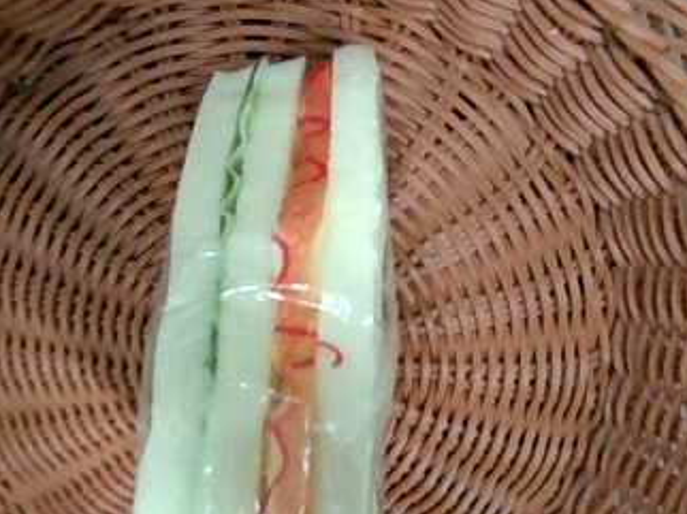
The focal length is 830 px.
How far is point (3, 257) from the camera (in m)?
0.26
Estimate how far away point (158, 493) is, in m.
0.17
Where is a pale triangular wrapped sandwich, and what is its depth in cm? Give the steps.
Location: (263, 365)
Edge pixels: (151, 379), (391, 393)
Apparent size = sqrt((391 - 151)**2 + (393 - 379)**2) = 240 px
Actual size ~ 5.3 cm
Depth = focal length * actual size / apparent size = 830 * 5.3 / 240 = 18.3 cm
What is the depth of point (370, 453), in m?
0.17
